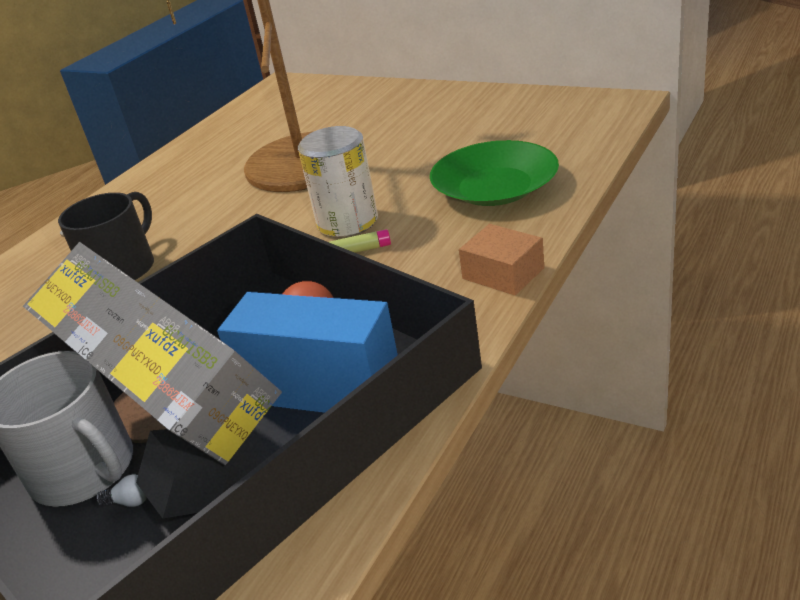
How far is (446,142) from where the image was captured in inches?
44.74

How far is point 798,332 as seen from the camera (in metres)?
1.694

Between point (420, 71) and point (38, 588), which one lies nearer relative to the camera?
point (38, 588)

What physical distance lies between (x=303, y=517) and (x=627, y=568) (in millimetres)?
847

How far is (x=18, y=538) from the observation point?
0.658 m

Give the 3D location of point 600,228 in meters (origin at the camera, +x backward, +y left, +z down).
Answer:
(-1.345, -0.323, -0.115)

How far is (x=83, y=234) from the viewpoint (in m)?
0.915

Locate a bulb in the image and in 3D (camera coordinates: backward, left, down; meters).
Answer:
(123, 493), at (-0.652, 0.216, 0.151)

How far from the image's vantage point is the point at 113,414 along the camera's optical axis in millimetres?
685

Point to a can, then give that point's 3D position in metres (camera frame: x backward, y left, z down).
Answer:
(338, 181), at (-0.923, 0.068, -0.131)

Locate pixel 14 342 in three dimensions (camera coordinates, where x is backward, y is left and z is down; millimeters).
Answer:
(-895, 414, 46)

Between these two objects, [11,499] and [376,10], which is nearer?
[11,499]

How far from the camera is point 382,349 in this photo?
0.696m

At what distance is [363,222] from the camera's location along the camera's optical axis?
96.2 cm

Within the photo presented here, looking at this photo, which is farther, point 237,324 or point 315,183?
point 315,183

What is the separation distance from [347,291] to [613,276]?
689mm

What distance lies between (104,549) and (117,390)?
0.195 metres

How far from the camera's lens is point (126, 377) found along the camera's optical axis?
0.604 meters

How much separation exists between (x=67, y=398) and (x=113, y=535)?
0.461ft
